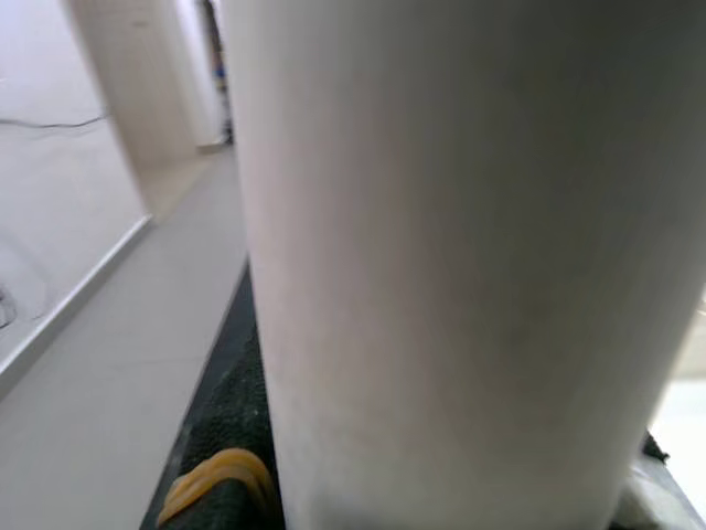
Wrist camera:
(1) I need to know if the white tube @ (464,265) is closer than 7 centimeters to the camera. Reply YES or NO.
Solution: YES
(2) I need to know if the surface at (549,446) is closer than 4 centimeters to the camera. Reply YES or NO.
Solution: NO
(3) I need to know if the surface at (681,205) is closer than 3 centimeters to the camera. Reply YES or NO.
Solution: NO
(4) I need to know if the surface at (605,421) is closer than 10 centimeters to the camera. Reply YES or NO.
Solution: YES
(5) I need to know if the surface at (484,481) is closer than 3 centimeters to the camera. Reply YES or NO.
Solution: NO
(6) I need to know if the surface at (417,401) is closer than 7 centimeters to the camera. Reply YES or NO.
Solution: YES
